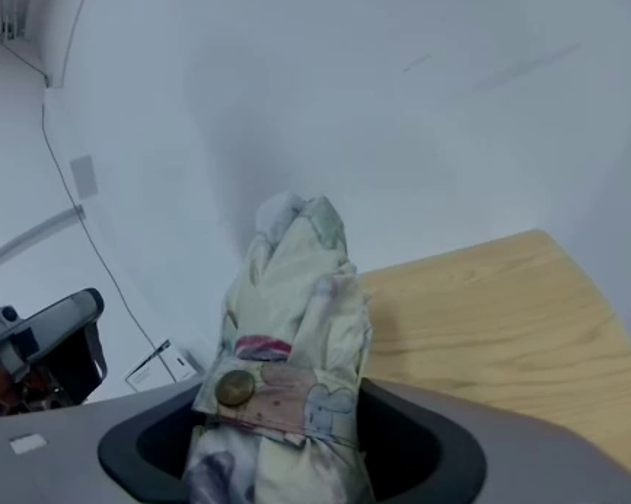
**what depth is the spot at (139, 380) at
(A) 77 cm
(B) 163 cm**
(A)

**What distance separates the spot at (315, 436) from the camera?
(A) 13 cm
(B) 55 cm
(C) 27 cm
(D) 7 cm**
(D)

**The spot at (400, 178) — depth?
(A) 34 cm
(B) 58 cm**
(A)

